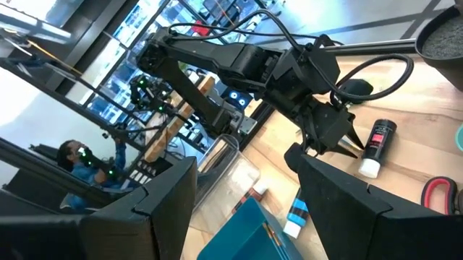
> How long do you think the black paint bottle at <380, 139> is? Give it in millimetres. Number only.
103
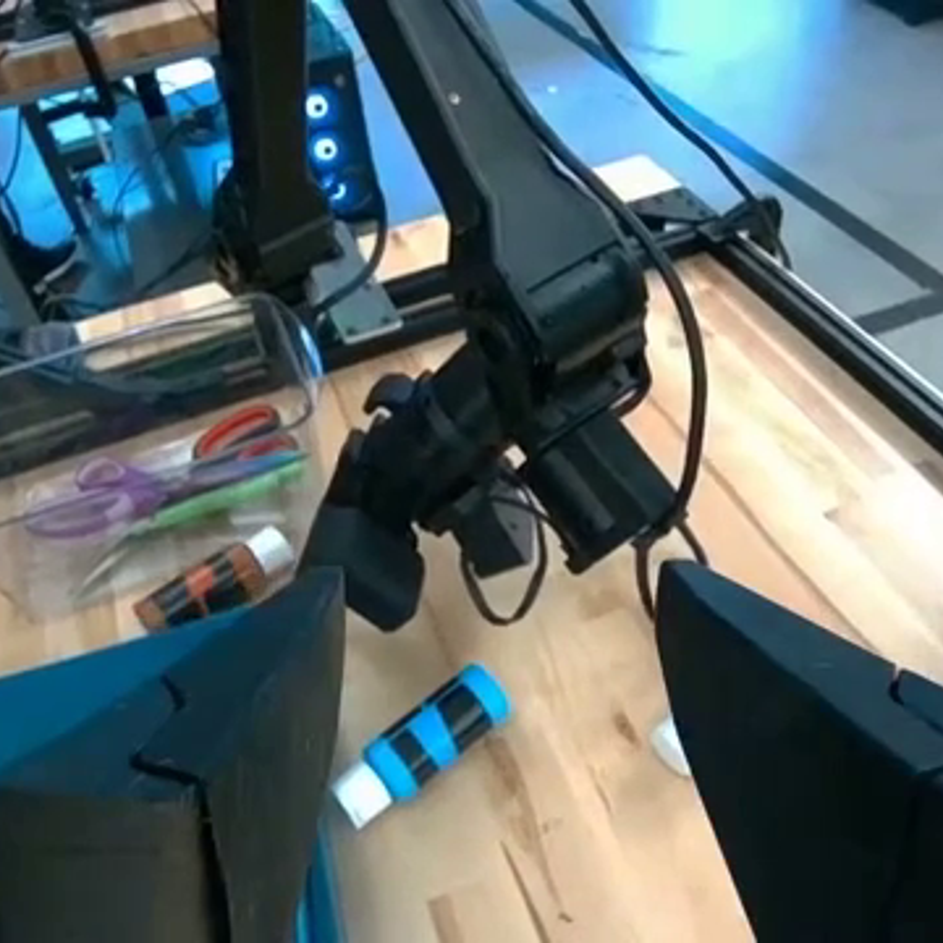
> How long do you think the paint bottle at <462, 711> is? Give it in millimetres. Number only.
98
